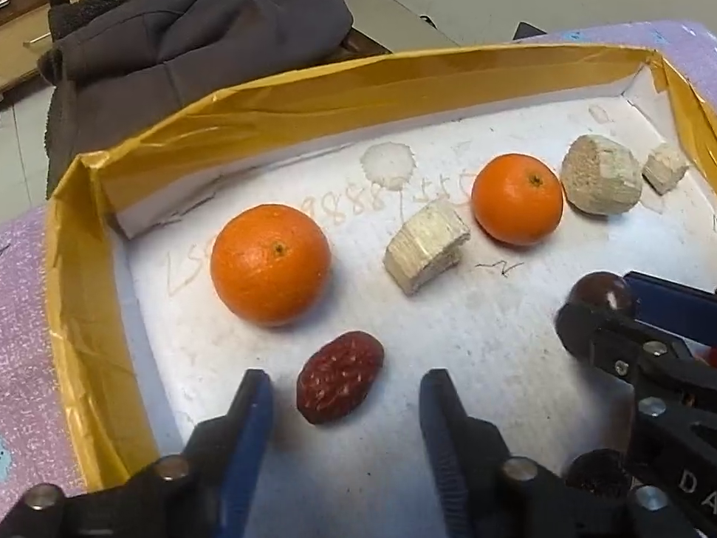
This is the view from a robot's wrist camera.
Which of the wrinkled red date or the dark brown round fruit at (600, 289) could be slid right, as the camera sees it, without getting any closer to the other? the dark brown round fruit
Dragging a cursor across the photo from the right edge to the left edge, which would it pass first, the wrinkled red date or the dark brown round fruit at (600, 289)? the dark brown round fruit
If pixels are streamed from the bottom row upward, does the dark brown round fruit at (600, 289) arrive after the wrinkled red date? yes
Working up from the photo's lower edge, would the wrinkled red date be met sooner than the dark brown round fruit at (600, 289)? yes
